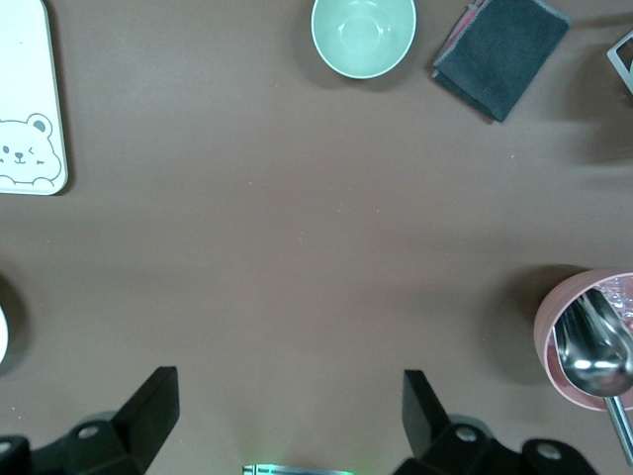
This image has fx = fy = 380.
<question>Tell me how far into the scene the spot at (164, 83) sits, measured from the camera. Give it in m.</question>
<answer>Its depth is about 0.509 m.</answer>
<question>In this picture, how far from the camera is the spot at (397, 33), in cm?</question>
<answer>It's 46.2 cm away.</answer>
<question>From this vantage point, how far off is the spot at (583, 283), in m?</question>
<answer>Estimated at 0.483 m.</answer>
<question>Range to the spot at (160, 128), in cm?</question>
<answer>Maybe 52.3 cm.</answer>
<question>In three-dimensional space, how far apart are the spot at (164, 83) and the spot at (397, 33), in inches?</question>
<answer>I get 12.1 in.</answer>
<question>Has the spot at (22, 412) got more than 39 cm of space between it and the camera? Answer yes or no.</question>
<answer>Yes</answer>
